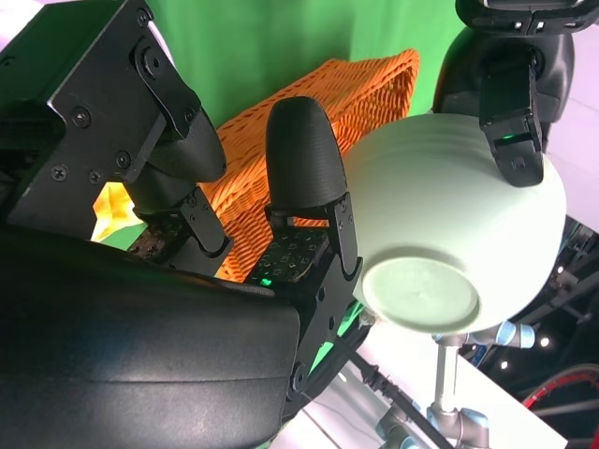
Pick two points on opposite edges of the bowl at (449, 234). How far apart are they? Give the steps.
Real size ~ 17.4 cm
Opposite edges: (449, 115), (468, 330)
Size in the image = sqrt((468 - 449)**2 + (330 - 115)**2) = 216 px
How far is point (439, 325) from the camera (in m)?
0.313
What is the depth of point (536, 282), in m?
0.273
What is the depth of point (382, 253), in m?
0.274
